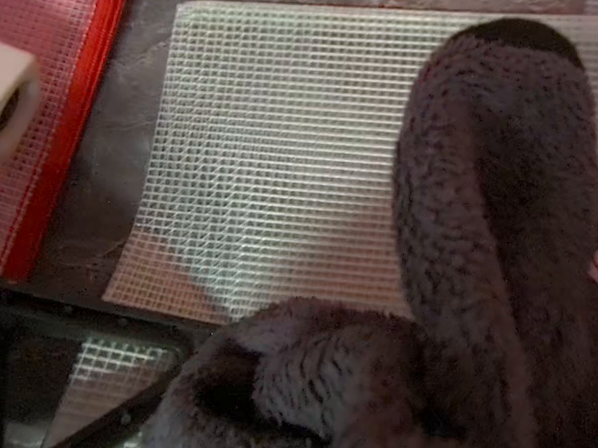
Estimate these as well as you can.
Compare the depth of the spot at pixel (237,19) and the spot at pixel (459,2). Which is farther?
the spot at pixel (237,19)
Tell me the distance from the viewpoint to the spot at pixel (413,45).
18.7 centimeters
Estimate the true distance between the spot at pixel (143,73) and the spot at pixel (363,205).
10.1 centimeters
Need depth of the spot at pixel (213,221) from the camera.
21.1 centimeters
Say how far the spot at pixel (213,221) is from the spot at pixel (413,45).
9.4 centimeters
